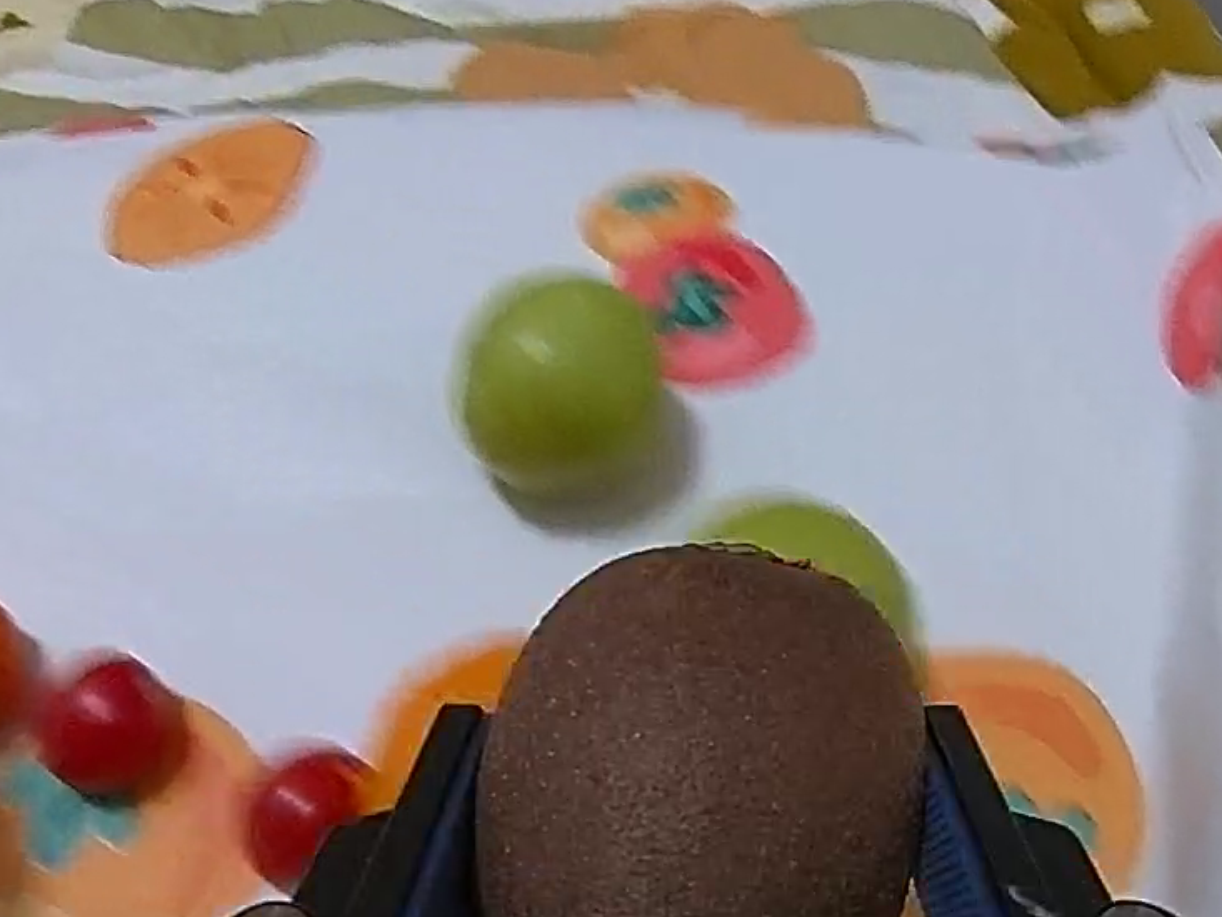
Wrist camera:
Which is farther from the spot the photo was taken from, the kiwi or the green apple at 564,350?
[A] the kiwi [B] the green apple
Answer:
B
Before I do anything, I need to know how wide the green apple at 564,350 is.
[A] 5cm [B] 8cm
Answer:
A
